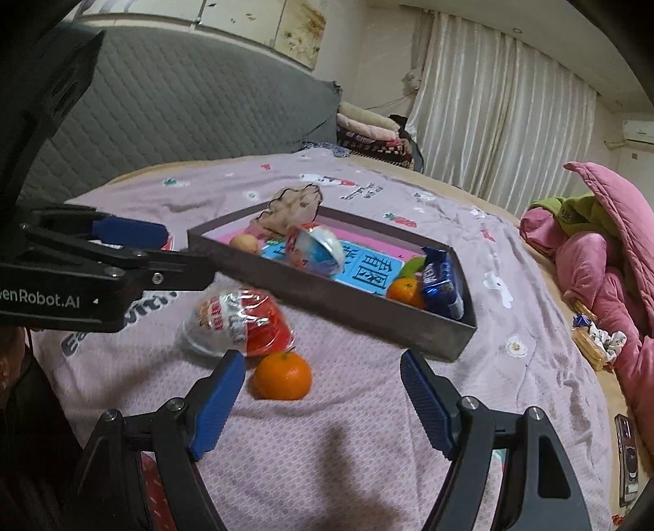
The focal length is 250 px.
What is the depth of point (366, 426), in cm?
14.2
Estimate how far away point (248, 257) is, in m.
0.222
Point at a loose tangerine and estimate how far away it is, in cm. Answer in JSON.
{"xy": [282, 375], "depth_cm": 14.5}
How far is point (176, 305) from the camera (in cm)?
19.8
